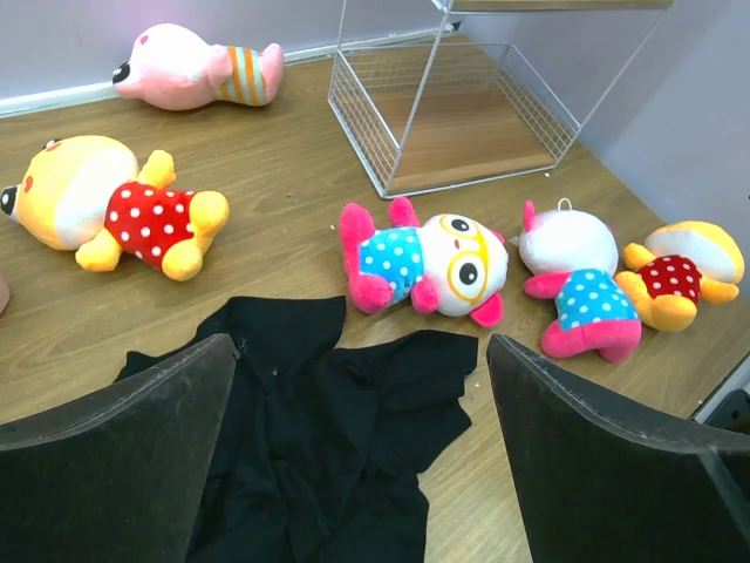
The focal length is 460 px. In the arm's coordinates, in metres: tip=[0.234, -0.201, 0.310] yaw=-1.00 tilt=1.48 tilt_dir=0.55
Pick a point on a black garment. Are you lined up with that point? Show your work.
Black garment: pixel (329, 434)
Where the gripper would land if lowered vertically: (296, 494)
Offset right in the image ≈ 0.023 m
Offset up in the image ≈ 0.047 m
Image right, in the arm's axes = (cos(yaw), sin(yaw)) = (cos(-1.00), sin(-1.00)) = (0.540, -0.841)
Image up, in the arm's axes = (-sin(yaw), cos(yaw)) = (0.841, 0.540)
Move = offset right × image right + offset up × image up = 0.023 × (0.540, -0.841) + 0.047 × (0.841, 0.540) = (0.052, 0.006) m
New position = tip + move = (0.234, -0.201) + (0.052, 0.006) = (0.286, -0.195) m
Length of the move = √(0.052² + 0.006²) = 0.052 m
Lined up (within 0.02 m)? 0.052 ≥ 0.02, so no
